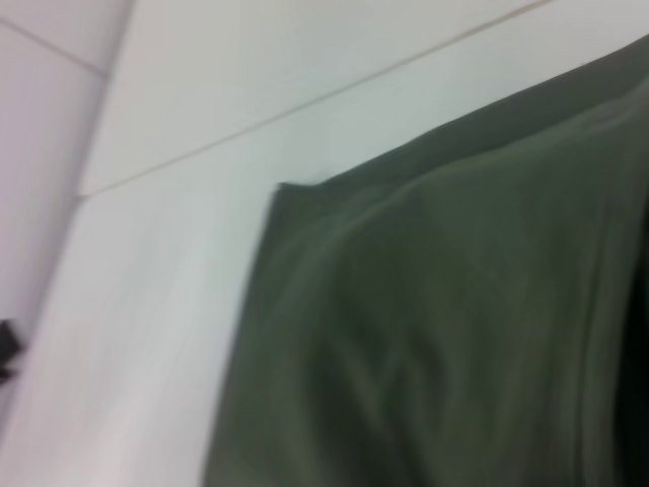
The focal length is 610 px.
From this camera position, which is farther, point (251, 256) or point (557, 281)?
point (251, 256)

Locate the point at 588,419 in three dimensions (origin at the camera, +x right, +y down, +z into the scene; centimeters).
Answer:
(9.8, 6.6, 23.5)

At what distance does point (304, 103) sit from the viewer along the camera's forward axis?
459mm

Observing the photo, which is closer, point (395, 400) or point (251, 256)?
point (395, 400)

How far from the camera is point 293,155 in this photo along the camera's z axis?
447 millimetres

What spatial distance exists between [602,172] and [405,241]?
0.106m

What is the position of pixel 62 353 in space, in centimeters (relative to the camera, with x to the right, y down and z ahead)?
(-27.5, 11.0, 63.6)

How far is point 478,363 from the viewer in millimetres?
278

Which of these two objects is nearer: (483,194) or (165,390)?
(483,194)

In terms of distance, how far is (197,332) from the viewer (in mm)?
462

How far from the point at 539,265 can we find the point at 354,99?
194 millimetres

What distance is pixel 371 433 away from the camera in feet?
1.007

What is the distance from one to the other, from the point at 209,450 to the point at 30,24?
627mm

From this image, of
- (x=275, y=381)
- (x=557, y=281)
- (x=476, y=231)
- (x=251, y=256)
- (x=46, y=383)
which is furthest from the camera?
(x=46, y=383)

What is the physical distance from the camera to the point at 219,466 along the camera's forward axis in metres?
0.386

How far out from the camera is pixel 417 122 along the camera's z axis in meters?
0.363

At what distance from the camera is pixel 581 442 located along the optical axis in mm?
235

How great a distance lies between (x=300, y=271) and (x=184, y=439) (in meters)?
0.147

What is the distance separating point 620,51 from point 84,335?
0.530 m

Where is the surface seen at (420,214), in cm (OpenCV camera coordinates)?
(4.9, -1.7, 33.5)

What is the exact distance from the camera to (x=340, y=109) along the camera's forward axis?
1.392 ft

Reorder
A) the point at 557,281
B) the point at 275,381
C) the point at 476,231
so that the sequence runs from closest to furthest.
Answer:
1. the point at 557,281
2. the point at 476,231
3. the point at 275,381

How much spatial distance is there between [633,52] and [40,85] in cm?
72.2
